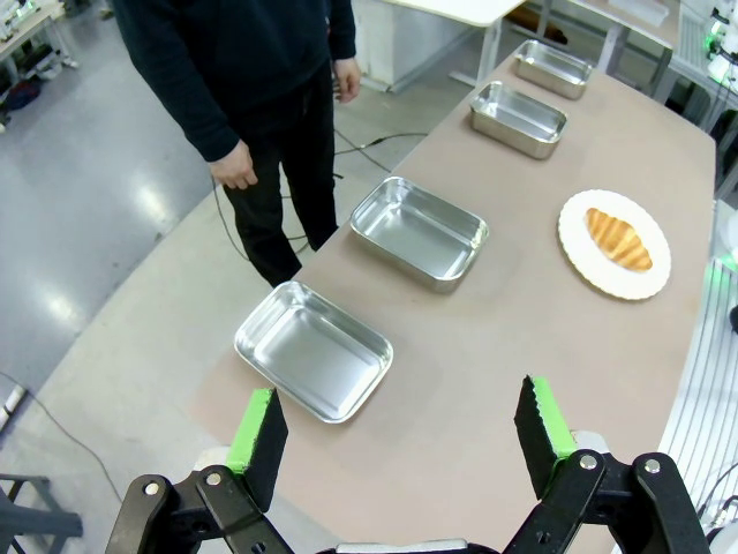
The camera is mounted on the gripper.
[request] Along the viewing direction, how far away is the bread at pixel x=619, y=239 in m? Just the number.
[reply] 0.60
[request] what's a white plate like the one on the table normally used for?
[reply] it's normally used for serving or holding food.
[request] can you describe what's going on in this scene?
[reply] a gripper with black and green fingers is over a tan table that has four empty metal trays and a white plate with a croissant on it. a person in dark clothes is standing beside the table, and there are other work tables and some equipment in the background.
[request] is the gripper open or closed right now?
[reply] it's open
[request] Distance between the spot at x=445, y=22 and the bread at pixel x=619, y=239 please
Answer in m. Just the number.
[reply] 2.23
[request] Work out which of the spot at x=668, y=304 and the spot at x=570, y=141 is closer to the camera.
[reply] spot at x=668, y=304
